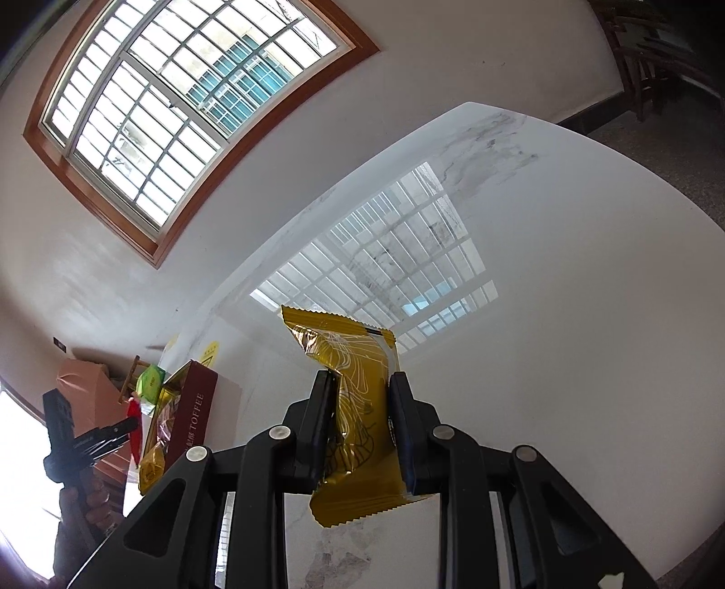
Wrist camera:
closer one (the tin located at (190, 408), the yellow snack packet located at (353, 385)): The yellow snack packet.
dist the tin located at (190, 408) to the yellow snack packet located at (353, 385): 14.3 inches.
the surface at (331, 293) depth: 12.7 inches.
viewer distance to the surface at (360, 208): 16.2 inches.
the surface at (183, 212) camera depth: 42.7 inches.
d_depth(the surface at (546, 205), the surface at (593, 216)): 1.5 inches.
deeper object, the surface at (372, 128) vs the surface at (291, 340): The surface at (372, 128).
